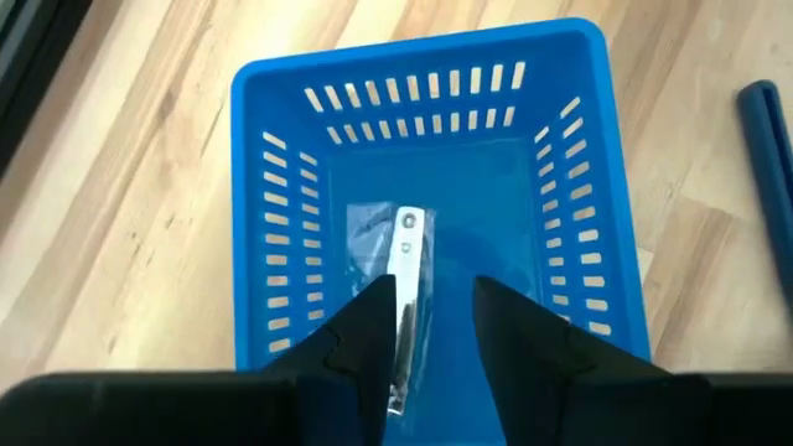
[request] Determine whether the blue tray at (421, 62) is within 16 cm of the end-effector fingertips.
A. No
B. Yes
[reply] B. Yes
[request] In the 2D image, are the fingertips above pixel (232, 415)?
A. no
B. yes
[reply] B. yes
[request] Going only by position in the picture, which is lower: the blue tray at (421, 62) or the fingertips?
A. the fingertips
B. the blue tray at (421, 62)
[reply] A. the fingertips
